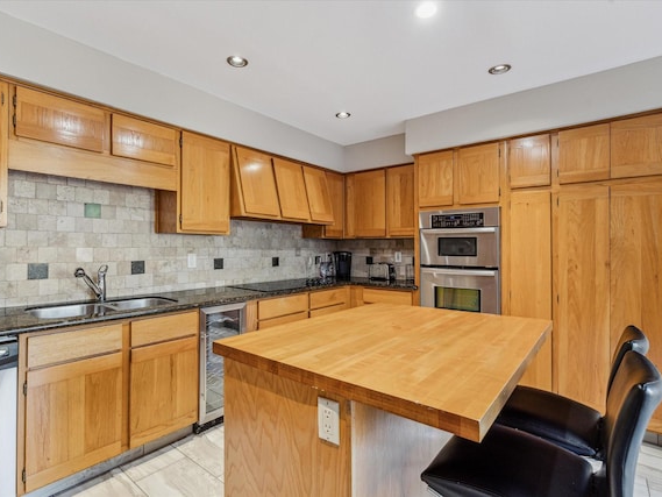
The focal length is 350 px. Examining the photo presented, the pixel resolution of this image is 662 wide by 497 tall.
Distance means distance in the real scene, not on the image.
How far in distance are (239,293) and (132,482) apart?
1414 mm

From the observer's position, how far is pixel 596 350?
9.03ft

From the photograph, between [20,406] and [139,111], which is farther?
[139,111]

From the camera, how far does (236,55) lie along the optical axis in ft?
7.63

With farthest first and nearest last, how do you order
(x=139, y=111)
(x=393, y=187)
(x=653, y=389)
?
(x=393, y=187) > (x=139, y=111) > (x=653, y=389)

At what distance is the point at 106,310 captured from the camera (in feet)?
7.73

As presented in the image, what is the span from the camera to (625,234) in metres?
2.66

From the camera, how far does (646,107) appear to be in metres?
2.52

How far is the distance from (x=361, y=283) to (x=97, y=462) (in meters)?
2.77

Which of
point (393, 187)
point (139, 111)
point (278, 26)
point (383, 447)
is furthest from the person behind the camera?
point (393, 187)

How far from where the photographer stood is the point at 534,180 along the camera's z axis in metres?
3.03

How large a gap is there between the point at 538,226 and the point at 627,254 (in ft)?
1.99

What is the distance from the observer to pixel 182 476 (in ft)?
6.76

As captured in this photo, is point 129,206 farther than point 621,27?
Yes

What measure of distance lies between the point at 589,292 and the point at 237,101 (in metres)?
3.27

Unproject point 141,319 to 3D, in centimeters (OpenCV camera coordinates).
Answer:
(-119, 45, 216)

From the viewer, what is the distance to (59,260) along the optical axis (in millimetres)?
2321

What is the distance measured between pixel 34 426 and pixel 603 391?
3683mm

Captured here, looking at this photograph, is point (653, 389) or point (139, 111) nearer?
point (653, 389)

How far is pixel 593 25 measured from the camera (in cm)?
211

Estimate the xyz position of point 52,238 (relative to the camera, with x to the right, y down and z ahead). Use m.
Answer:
(-1.88, -0.07, 2.29)

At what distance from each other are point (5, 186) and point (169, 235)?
1.18 meters

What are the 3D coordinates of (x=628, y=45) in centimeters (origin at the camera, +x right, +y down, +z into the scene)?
(191, -131, 234)
